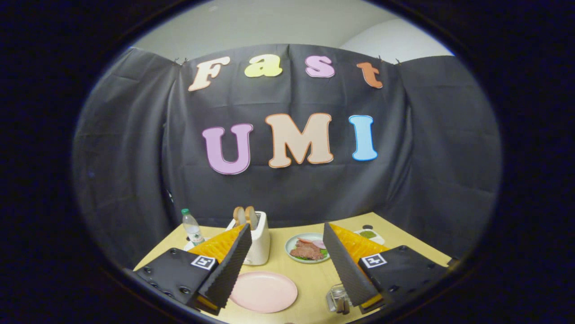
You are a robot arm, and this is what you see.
If I'm looking through this camera, how far away is the toaster near 258,243 (centimeters)? Use a full sentence. The distance from the camera to the toaster near 258,243 is 37.8 centimetres.
what is distance of pixel 392,250 to the camera
Give it in centimeters. Use a full sentence. Measured from the camera, pixel 392,250 is 6.1 centimetres away.
What's the camera depth reading for pixel 298,132 (centimeters)? Use a full sentence. The range from the camera to pixel 298,132 is 76.8 centimetres.
What's the camera's distance to pixel 237,94 (centimeters)? Use a full sentence. Pixel 237,94 is at a depth of 72.2 centimetres.
